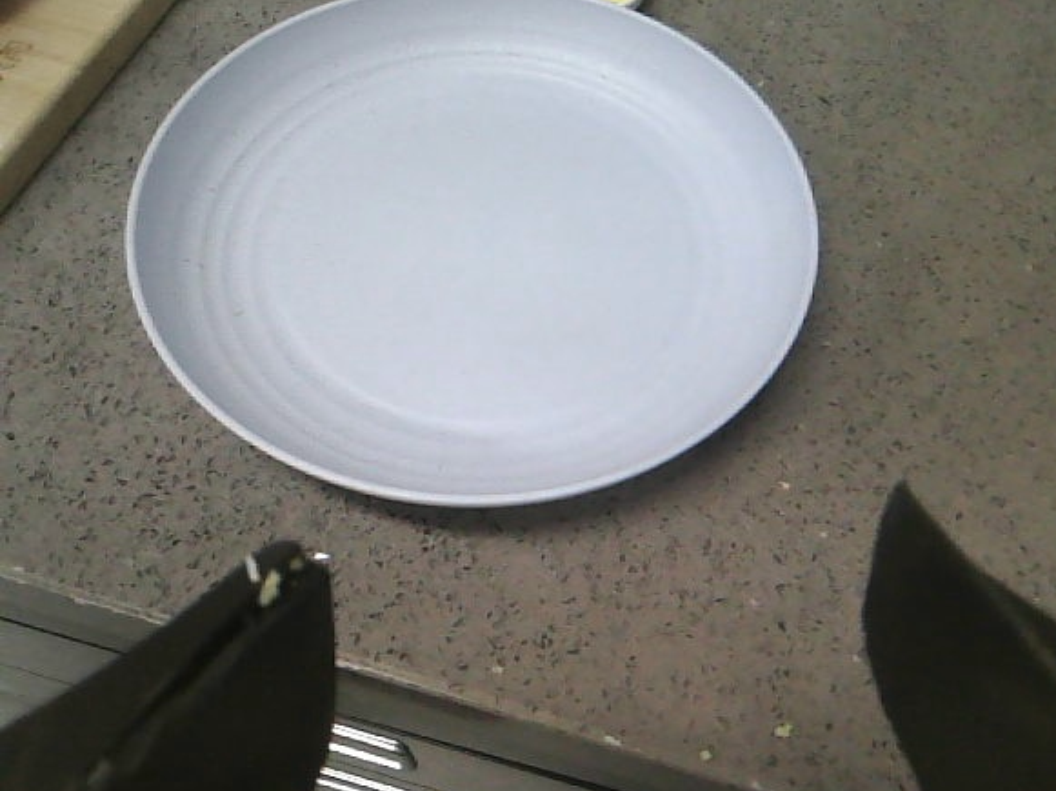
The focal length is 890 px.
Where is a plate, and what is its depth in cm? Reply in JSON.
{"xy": [469, 242], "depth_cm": 32.5}
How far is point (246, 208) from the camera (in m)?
0.320
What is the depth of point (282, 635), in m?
0.099
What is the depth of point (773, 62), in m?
0.396
